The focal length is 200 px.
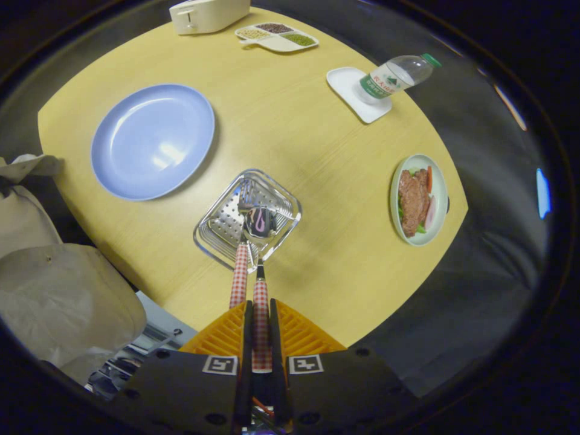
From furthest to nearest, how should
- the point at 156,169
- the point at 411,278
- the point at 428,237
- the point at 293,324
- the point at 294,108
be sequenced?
the point at 411,278 → the point at 428,237 → the point at 294,108 → the point at 156,169 → the point at 293,324

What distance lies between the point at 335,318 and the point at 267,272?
200mm

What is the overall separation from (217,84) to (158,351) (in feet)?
1.288

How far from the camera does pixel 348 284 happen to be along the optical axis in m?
0.352

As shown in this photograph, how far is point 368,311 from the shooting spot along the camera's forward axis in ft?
1.235

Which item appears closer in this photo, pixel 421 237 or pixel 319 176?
pixel 319 176

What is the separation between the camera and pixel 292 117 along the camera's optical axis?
286 mm

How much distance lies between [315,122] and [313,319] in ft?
1.362

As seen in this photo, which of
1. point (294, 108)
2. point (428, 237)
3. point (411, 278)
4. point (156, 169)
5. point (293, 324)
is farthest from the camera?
point (411, 278)

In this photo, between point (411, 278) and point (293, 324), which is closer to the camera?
point (293, 324)

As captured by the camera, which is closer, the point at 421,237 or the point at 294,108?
the point at 294,108

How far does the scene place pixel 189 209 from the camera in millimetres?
268

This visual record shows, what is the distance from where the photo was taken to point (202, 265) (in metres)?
0.281

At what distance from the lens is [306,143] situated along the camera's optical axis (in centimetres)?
29.8

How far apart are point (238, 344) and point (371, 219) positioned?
0.321 metres

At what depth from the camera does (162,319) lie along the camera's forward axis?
94.8 centimetres

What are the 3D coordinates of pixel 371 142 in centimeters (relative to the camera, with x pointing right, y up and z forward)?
(15.4, 15.8, 31.9)

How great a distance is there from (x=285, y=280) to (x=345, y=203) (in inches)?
7.13

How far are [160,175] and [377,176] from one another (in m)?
0.363

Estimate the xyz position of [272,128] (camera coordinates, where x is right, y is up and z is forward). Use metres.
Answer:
(-0.023, 0.161, 0.284)

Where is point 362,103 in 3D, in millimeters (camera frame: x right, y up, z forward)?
(147, 249, 301)

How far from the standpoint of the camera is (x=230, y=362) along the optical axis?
5.8cm

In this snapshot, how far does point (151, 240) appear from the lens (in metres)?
0.258
